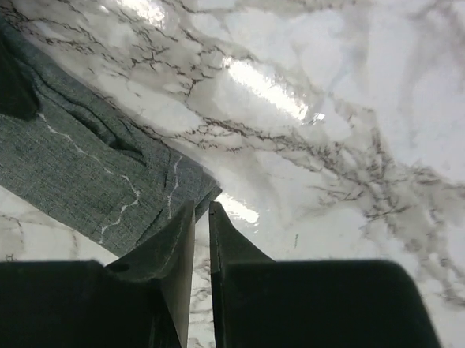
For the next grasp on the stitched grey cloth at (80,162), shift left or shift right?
left

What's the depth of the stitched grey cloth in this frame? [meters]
0.208

